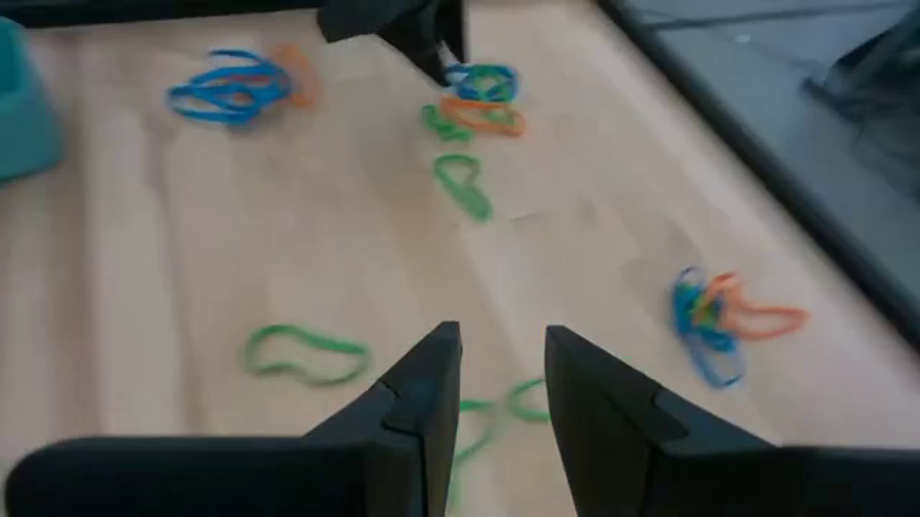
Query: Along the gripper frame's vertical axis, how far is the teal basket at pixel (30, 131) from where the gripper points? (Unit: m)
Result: up by 0.030 m
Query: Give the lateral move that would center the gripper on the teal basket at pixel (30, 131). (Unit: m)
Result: left by 0.290 m
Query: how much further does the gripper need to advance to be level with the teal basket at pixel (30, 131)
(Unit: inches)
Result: 8.3 in
